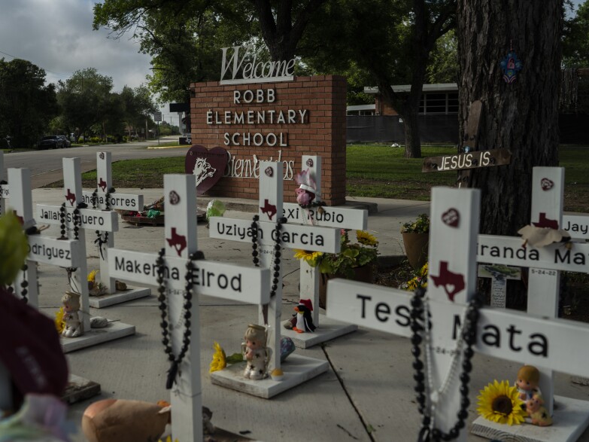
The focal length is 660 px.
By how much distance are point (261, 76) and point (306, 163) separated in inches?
277

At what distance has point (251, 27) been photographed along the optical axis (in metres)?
25.0

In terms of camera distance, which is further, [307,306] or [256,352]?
[307,306]

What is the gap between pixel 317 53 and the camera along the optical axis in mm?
23894

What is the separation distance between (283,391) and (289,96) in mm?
8124

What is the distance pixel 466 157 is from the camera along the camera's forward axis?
531cm

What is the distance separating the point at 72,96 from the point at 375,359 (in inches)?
3150

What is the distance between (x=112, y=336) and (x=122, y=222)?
6.06 meters

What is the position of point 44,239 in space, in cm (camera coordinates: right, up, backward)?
(-158, -12, -415)

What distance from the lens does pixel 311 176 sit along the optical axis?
5.49 metres

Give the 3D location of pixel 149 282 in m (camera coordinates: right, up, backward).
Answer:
(-0.80, -0.34, -3.65)

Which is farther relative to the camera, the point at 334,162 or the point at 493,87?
the point at 334,162

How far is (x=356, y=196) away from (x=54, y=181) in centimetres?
960

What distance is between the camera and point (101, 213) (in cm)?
562

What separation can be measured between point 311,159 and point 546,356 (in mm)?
3378

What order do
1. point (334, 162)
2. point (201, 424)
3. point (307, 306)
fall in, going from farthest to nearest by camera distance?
1. point (334, 162)
2. point (307, 306)
3. point (201, 424)

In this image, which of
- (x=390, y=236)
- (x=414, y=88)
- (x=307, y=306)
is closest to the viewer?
(x=307, y=306)

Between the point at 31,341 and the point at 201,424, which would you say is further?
the point at 201,424

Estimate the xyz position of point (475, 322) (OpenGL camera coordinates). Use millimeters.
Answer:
(663, -373, -2442)

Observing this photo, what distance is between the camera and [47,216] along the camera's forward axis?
238 inches

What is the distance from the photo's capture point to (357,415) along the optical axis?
159 inches

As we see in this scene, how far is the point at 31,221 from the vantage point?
434cm

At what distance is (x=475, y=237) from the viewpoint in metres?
2.44
